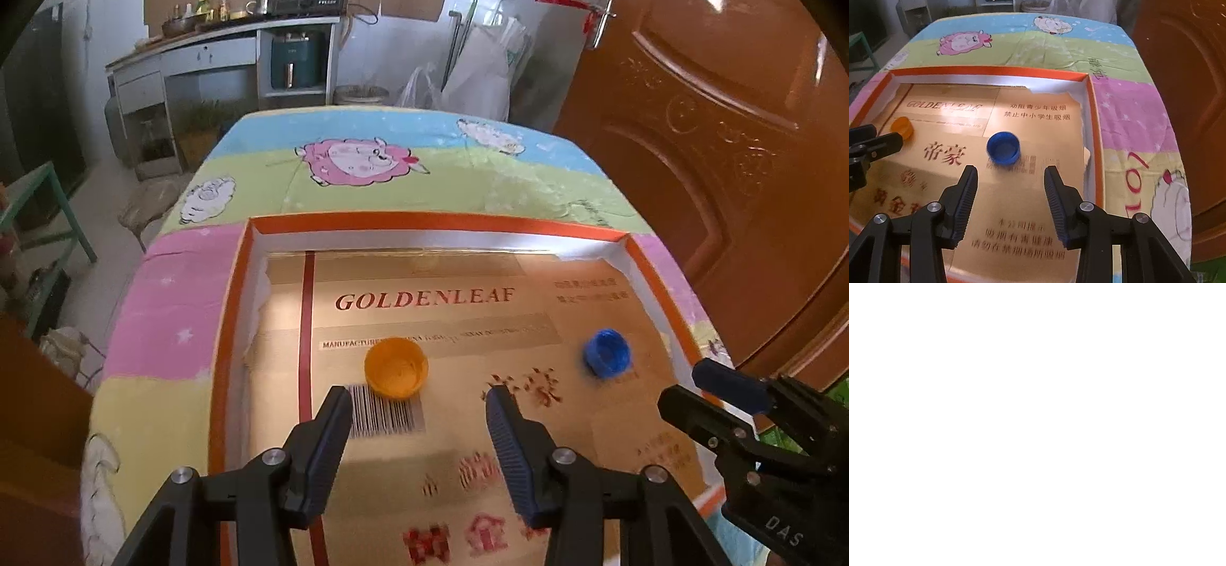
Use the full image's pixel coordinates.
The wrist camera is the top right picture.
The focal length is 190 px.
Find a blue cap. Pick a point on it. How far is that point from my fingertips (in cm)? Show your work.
Where the fingertips would meet: at (1014, 173), depth ≈ 12.9 cm
Blue cap: at (1003, 148), depth ≈ 17.6 cm
Forward = object depth − fingertip depth = 17.6 − 12.9 = 4.7 cm
Right of the fingertips ≈ -1.0 cm
Down from the fingertips ≈ -1.1 cm
Distance = √(forward² + right² + down²) = √(4.7² + (-1.0)² + (-1.1)²) = 4.9 cm
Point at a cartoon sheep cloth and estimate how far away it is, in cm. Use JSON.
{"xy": [1046, 45], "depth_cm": 32.2}
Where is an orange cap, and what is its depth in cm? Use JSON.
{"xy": [902, 127], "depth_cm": 19.8}
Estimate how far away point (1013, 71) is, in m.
0.23
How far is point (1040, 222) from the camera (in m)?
0.14
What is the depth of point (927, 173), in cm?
17.4
